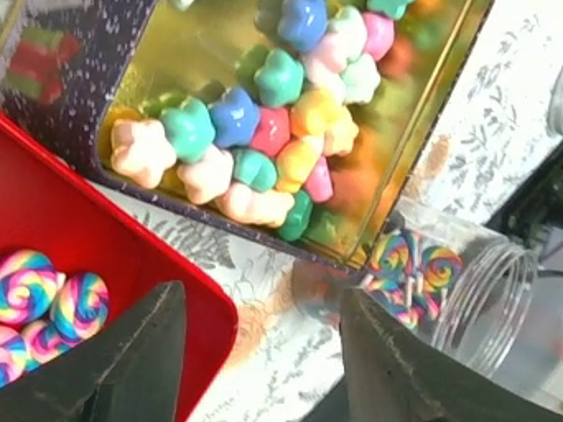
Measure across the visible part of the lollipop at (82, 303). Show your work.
Actual size ≈ 2.5 cm
Edge pixels: (65, 339), (97, 275)
Size in pixels = √((97 - 65)² + (339 - 275)²) = 72 px
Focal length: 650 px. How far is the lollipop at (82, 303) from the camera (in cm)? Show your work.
Distance = focal length × actual size / size in pixels = 650 × 2.5 / 72 = 22.6 cm
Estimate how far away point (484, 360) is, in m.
0.349
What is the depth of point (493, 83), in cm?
45.0
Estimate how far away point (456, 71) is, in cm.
28.8
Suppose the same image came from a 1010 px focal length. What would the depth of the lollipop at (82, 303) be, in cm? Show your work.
Distance = focal length × actual size / size in pixels = 1010 × 2.5 / 72 = 35.1 cm
